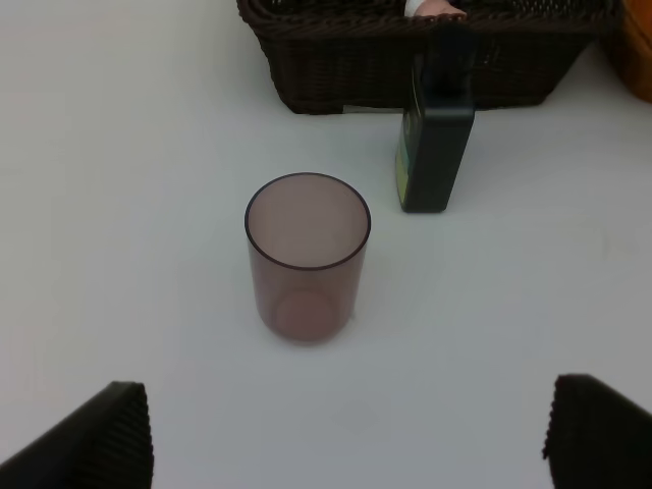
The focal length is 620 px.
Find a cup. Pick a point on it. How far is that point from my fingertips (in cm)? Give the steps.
Where the fingertips would meet: pixel (348, 397), depth ≈ 12.4 cm
Cup: pixel (307, 256), depth ≈ 41.1 cm
Forward = object depth − fingertip depth = 41.1 − 12.4 = 28.7 cm
Right of the fingertips ≈ -2.0 cm
Down from the fingertips ≈ -2.4 cm
Straight-line distance = √(forward² + right² + down²) = √(28.7² + (-2.0)² + (-2.4)²) = 28.9 cm
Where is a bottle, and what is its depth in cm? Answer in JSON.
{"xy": [437, 143], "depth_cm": 40.6}
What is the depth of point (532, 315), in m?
0.426
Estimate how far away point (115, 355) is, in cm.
39.3
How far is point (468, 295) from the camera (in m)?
0.434
